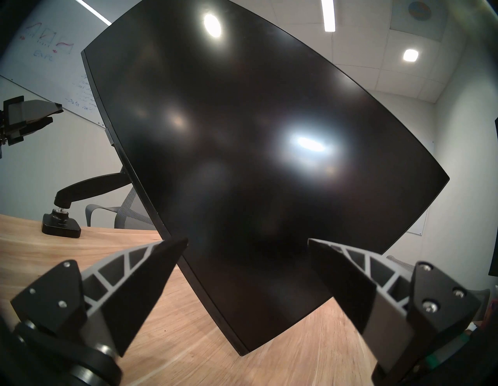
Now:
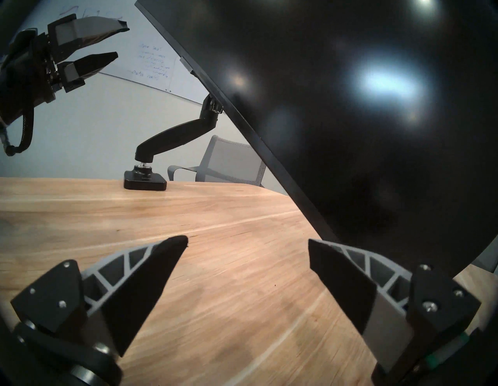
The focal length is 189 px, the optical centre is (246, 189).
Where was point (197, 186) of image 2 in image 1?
[111, 233]
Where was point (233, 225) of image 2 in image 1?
hidden
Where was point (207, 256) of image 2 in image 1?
hidden
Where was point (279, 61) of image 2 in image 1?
[176, 158]
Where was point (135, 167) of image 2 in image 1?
[53, 211]
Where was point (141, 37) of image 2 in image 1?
hidden
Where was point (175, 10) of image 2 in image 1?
[110, 80]
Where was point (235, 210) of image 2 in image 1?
hidden
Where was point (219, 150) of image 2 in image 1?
hidden
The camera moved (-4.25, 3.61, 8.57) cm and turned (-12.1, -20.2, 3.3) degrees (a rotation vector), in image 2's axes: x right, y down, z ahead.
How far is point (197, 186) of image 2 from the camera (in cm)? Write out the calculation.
Match in image 1: (111, 233)
Lens distortion: too large to triangulate
Depth: about 58.8 cm
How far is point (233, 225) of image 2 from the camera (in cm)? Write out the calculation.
Match in image 1: hidden, so can't triangulate
Depth: about 35.5 cm
